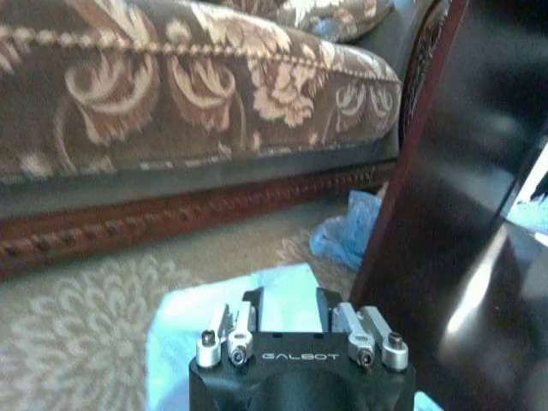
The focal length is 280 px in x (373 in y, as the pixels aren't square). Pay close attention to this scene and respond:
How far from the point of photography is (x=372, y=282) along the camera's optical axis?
24.17 inches

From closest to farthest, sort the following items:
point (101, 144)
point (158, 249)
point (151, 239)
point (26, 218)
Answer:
point (101, 144) → point (26, 218) → point (151, 239) → point (158, 249)

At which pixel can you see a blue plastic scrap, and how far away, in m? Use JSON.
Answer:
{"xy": [347, 240], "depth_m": 0.919}

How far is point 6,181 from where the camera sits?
0.41 metres

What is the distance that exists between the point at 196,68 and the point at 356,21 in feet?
2.17

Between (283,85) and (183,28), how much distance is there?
233mm

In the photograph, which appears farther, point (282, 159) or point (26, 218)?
point (282, 159)

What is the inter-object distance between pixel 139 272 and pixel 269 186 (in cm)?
39.1

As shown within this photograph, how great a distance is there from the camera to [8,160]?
402 mm

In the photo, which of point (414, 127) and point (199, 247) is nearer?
point (414, 127)

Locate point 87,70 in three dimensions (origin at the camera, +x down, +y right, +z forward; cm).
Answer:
(-16.0, -29.4, 42.7)

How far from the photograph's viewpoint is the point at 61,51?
40.5 cm

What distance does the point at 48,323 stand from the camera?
0.56m

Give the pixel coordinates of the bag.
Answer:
(197,324)

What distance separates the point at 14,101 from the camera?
1.269ft

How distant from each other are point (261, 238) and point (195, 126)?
0.42m

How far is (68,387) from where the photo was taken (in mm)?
494

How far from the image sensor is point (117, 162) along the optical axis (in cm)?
49.0

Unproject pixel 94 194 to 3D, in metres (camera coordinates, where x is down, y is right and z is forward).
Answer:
(-0.021, -0.371, 0.560)
